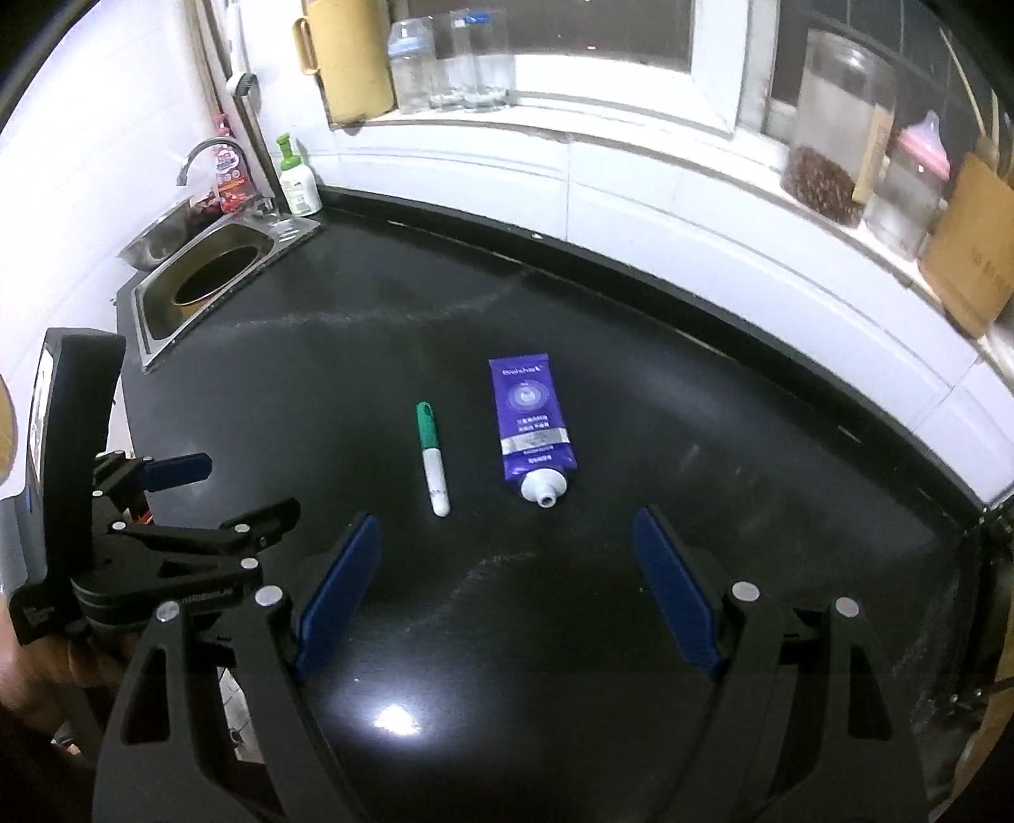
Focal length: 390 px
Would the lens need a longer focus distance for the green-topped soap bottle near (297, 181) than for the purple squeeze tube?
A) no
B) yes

B

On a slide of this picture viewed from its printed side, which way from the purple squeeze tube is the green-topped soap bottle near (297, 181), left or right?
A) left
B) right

A

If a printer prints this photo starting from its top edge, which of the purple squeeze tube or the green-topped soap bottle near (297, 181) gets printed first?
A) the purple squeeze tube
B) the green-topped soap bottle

B

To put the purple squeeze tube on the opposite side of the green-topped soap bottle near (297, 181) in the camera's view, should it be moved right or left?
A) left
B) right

A

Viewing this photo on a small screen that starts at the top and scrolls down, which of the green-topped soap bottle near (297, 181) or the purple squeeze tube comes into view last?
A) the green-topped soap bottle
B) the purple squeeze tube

B

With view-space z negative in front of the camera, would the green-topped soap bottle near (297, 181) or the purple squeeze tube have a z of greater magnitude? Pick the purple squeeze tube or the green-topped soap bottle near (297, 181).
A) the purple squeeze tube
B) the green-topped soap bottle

B

